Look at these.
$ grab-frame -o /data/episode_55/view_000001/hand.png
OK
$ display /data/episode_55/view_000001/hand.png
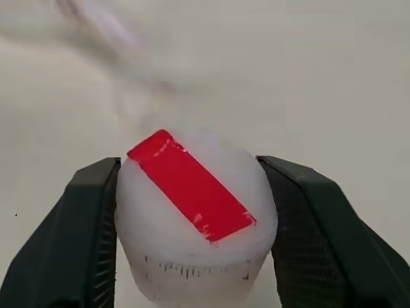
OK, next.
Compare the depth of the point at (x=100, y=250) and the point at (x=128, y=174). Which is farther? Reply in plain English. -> The farther one is the point at (x=128, y=174).
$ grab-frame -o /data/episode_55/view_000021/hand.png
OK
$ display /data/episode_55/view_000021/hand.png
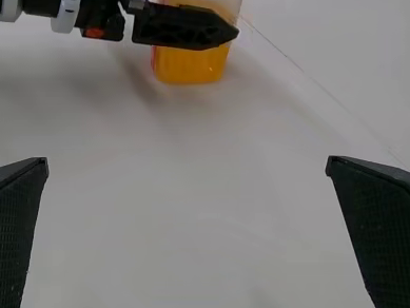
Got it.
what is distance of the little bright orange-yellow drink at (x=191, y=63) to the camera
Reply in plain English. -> Around 31.8 cm.
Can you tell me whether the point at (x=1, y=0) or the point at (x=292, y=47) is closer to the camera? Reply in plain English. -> The point at (x=1, y=0) is the nearer one.
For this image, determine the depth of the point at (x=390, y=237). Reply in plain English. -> The camera is 8.5 cm from the point at (x=390, y=237).
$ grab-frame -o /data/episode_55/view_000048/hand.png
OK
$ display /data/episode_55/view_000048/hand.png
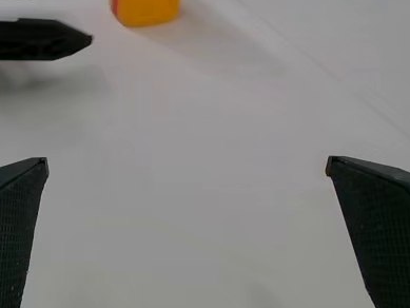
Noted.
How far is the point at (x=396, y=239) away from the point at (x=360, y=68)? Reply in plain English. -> My estimate is 30.2 cm.
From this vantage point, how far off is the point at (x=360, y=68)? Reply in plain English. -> Roughly 35.6 cm.
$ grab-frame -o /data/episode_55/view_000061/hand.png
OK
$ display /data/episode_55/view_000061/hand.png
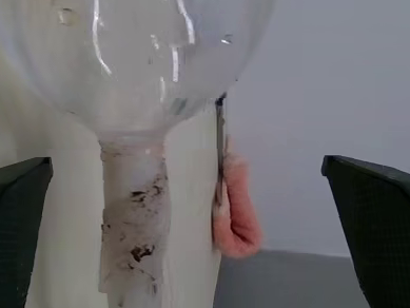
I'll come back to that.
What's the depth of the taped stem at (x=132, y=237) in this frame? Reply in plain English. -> About 9.5 cm.
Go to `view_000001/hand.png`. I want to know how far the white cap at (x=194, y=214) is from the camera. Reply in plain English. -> Somewhere near 7.7 cm.
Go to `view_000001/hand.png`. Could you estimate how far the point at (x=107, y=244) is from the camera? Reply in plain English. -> I'd say 7.2 cm.
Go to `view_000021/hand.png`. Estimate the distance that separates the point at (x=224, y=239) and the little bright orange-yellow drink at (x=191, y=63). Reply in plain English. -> Looks like 14.4 cm.
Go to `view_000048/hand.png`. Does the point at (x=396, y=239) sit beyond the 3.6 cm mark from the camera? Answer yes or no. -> yes
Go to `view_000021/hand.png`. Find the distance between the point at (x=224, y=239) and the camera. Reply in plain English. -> Looks like 23.6 cm.
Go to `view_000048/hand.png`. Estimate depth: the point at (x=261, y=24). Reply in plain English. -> Somewhere near 37.7 cm.
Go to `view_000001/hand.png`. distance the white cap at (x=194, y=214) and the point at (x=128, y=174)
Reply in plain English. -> 1.7 cm
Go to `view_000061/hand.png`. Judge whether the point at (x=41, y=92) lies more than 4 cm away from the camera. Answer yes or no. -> yes
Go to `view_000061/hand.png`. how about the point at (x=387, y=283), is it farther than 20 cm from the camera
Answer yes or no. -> no
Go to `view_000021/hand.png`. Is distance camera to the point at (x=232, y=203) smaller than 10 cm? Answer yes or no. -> no
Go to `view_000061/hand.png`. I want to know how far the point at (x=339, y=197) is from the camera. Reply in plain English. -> It's roughly 10.3 cm from the lens.
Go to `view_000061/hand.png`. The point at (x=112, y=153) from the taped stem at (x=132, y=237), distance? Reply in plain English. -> About 2.0 cm.
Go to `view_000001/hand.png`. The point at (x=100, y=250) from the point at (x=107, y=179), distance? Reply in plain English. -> Close to 1.9 cm.
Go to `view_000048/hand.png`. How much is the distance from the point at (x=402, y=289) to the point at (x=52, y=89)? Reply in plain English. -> 24.5 cm
